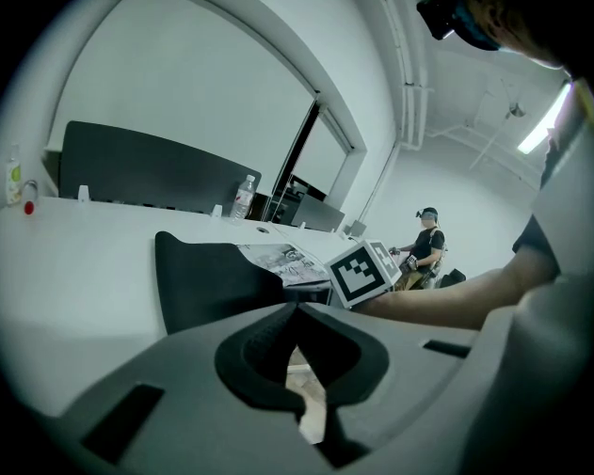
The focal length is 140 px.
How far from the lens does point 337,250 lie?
96.1cm

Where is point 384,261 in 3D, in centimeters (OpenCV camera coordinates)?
(11.2, 3.0, 16.5)

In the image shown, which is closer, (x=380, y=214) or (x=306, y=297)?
(x=306, y=297)

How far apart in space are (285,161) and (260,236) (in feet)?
1.99

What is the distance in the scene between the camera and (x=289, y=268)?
0.48 meters

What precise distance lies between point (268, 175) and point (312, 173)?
532 millimetres

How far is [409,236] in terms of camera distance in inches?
89.17

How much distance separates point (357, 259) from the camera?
16.9 centimetres

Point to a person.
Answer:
(426, 246)

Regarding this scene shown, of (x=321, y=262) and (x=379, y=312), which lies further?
(x=321, y=262)

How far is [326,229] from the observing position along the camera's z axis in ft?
4.56

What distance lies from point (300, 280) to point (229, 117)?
80.2 centimetres

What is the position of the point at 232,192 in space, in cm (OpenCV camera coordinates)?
(-28.4, -20.0, 58.5)

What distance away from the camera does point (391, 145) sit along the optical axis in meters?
2.01

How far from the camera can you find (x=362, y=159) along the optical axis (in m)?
1.42

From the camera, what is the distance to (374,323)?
6.9 centimetres

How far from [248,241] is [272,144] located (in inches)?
25.15

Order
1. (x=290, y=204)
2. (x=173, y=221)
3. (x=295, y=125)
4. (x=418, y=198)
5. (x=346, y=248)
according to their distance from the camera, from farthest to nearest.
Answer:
(x=418, y=198) > (x=290, y=204) > (x=346, y=248) > (x=295, y=125) > (x=173, y=221)
